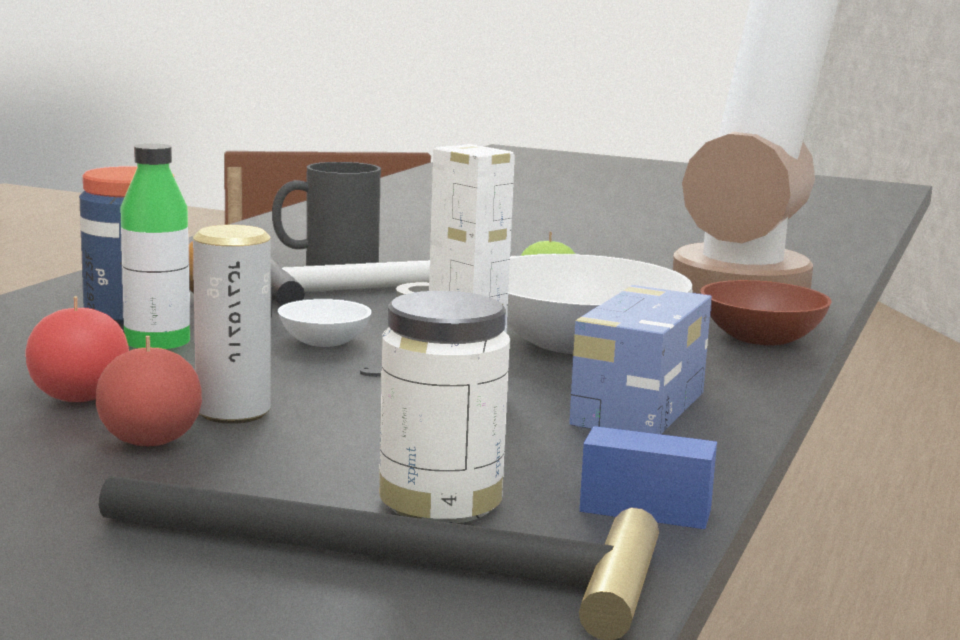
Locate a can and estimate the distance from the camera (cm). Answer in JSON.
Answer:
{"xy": [233, 322], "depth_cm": 94.7}

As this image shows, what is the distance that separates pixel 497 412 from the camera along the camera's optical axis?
31.91 inches

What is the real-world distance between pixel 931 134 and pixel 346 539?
4572 mm

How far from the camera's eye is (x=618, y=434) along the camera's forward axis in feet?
2.781

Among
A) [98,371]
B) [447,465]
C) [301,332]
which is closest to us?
[447,465]

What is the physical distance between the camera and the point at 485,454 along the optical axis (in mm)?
809

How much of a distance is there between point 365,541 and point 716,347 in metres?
0.538

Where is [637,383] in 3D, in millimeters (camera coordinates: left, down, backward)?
(-111, 45, -966)

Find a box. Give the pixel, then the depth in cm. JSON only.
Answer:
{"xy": [639, 359], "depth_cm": 96.1}

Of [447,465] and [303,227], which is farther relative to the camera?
[303,227]

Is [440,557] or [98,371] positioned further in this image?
[98,371]

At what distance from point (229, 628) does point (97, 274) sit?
58.3 cm

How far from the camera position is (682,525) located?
827 mm

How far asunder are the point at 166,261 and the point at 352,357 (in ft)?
0.560

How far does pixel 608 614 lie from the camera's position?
683 mm

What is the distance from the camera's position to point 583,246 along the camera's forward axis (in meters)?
1.601

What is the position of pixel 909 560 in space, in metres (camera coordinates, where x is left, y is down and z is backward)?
(-0.945, 0.529, -3.016)

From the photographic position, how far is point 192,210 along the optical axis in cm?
653.9

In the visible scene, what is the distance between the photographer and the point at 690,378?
1037 mm
